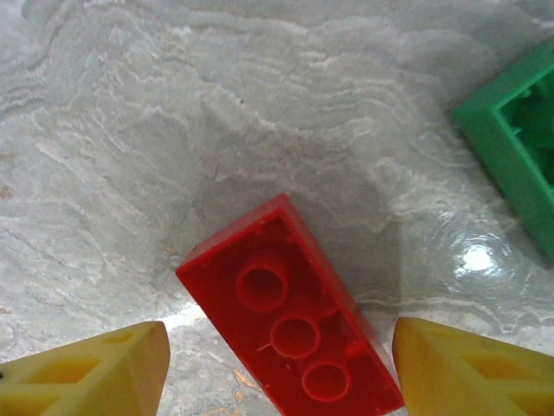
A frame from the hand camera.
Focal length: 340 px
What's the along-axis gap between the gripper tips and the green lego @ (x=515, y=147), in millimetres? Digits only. 9
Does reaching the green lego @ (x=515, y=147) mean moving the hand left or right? right
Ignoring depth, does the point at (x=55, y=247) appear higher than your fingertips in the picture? yes
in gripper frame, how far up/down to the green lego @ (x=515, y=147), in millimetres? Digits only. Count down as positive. -51
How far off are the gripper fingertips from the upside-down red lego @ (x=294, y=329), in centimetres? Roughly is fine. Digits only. 1
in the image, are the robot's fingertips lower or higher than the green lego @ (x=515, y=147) lower
